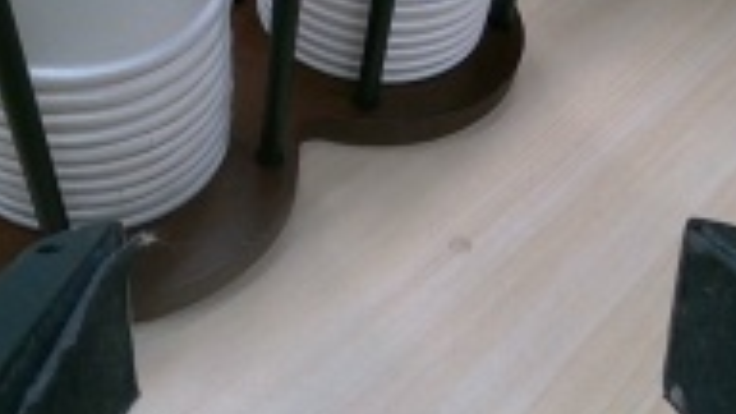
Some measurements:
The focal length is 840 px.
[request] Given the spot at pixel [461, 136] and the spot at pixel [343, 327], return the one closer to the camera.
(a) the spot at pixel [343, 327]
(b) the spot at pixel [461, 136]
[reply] a
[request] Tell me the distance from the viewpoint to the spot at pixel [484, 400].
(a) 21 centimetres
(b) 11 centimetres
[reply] a
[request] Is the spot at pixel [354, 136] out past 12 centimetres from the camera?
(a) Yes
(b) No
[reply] a
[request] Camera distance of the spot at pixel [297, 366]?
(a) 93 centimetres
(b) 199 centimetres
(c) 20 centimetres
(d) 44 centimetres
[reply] c
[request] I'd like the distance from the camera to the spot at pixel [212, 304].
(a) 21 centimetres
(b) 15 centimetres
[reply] a
